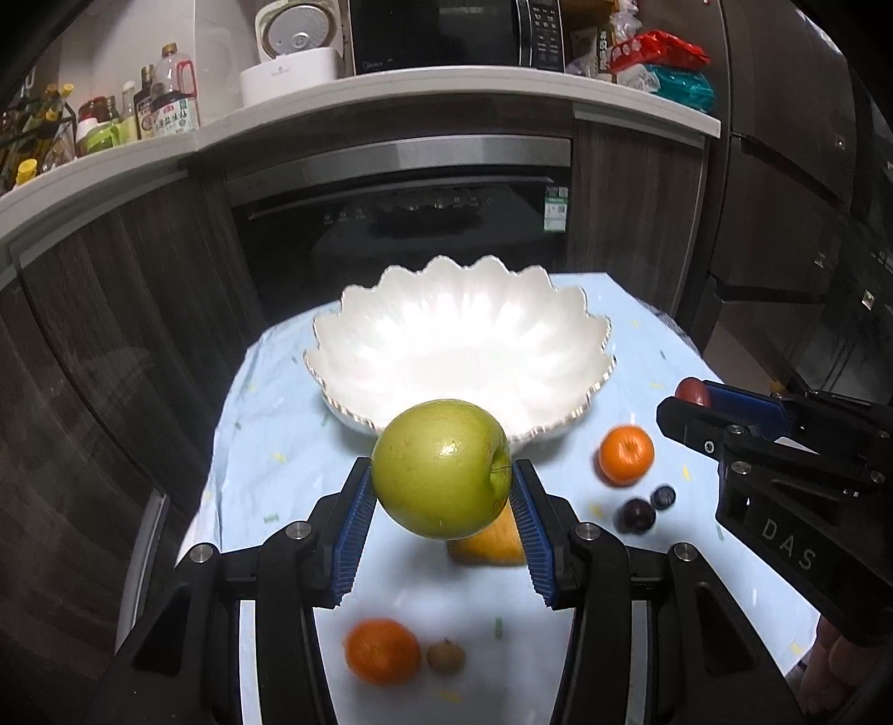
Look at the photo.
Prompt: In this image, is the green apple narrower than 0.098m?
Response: Yes.

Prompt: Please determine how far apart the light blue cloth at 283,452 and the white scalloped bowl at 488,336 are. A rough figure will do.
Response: The distance is about 0.25m.

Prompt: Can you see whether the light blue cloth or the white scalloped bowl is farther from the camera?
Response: The white scalloped bowl sits farther back.

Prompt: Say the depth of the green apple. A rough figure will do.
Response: It's roughly 0.10m from the lens.

